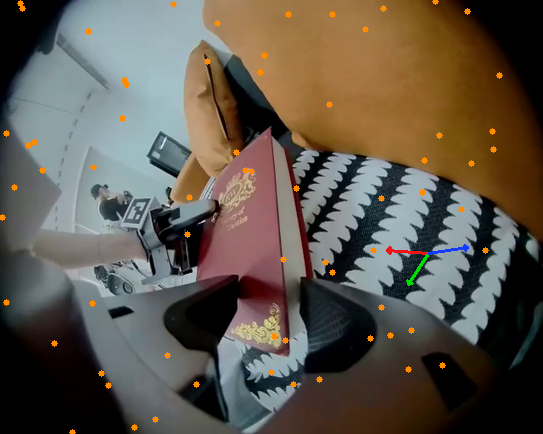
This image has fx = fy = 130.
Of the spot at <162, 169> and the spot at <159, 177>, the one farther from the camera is the spot at <159, 177>.
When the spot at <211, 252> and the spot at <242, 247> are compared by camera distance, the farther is the spot at <211, 252>.
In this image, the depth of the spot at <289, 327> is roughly 8 cm.
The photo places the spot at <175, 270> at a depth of 18 cm.
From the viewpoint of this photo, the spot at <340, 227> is 16 cm away.
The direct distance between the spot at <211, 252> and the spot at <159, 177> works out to 261 cm.
